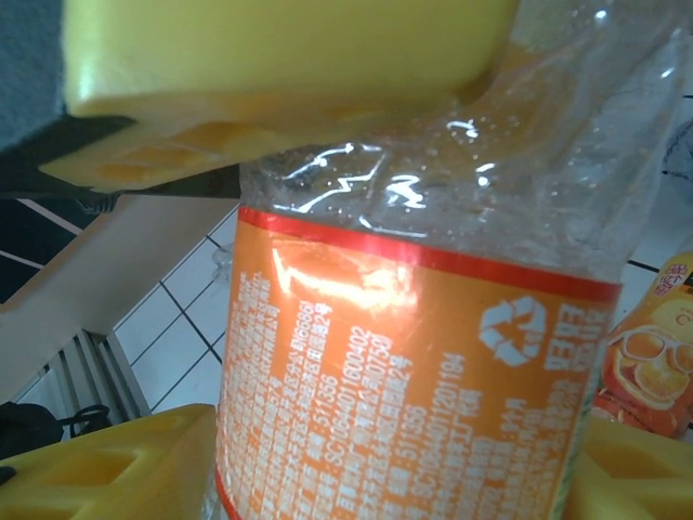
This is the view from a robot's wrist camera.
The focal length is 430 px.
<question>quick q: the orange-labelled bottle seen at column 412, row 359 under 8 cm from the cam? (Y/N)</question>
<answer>Y</answer>
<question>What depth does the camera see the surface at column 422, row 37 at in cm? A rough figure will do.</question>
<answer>4 cm</answer>
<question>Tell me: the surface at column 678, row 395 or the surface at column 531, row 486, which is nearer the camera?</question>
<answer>the surface at column 531, row 486</answer>
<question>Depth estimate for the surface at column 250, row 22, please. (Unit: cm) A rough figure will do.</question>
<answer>3 cm</answer>
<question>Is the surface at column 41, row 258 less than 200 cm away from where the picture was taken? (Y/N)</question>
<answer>Y</answer>
